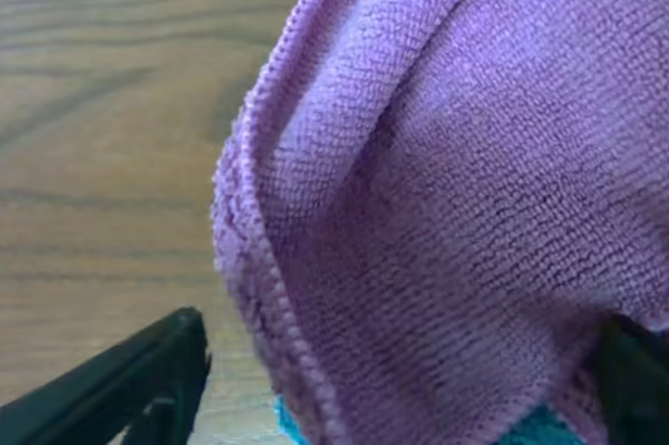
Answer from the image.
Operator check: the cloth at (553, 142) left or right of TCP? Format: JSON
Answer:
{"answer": "right"}
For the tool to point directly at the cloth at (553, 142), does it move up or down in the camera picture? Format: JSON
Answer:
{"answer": "up"}
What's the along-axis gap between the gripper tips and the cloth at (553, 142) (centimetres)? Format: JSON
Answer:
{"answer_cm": 2.7}
